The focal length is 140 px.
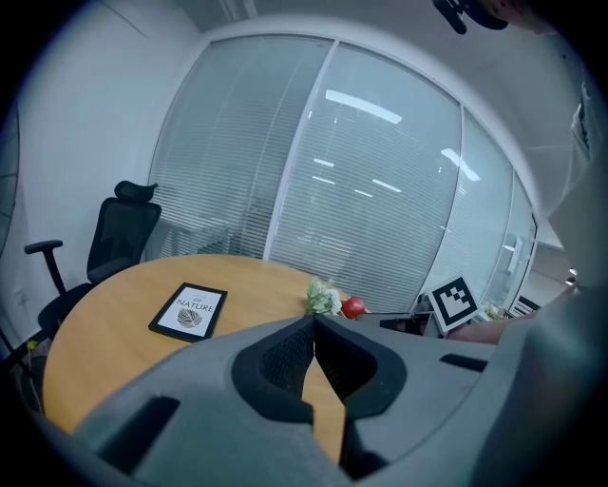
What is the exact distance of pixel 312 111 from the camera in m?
0.63

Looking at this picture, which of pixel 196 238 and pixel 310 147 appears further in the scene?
pixel 196 238

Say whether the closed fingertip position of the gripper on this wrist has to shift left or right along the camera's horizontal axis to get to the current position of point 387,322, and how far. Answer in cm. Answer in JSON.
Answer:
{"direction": "right", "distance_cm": 11.9}

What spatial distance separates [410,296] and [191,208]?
63.39 inches

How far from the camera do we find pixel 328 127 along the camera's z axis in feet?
2.16

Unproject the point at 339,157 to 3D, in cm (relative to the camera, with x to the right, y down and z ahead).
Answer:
(18.0, -46.4, 69.4)

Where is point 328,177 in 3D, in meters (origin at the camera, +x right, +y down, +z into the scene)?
(0.118, -0.353, 0.719)

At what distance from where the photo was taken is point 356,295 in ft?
2.83

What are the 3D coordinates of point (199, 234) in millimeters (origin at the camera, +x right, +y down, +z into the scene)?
(-679, -58, 796)

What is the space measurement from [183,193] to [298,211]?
0.76 meters

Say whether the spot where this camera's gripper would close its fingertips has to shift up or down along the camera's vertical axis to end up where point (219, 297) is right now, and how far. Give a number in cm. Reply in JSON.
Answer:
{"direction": "down", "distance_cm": 11.0}

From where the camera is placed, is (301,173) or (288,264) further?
(288,264)

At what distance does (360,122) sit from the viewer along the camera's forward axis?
2.104ft

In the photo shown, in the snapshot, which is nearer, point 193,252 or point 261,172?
point 261,172

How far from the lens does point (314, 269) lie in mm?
831

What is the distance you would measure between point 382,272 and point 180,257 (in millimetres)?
1077

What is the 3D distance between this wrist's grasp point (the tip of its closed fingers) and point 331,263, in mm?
728

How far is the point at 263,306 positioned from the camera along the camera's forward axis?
42.8 cm

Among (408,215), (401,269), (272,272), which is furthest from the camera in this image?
(401,269)

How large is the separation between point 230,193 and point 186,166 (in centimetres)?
38.7

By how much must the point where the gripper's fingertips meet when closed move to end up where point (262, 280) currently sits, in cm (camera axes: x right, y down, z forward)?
(-18.9, 10.0, 46.6)

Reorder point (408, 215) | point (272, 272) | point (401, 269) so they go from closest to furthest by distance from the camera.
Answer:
1. point (272, 272)
2. point (408, 215)
3. point (401, 269)

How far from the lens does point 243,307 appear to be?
0.39 meters

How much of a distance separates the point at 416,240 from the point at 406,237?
0.09 metres

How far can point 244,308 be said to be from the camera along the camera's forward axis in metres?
0.39

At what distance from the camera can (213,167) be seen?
2.307 feet

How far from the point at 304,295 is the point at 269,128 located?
0.88 meters
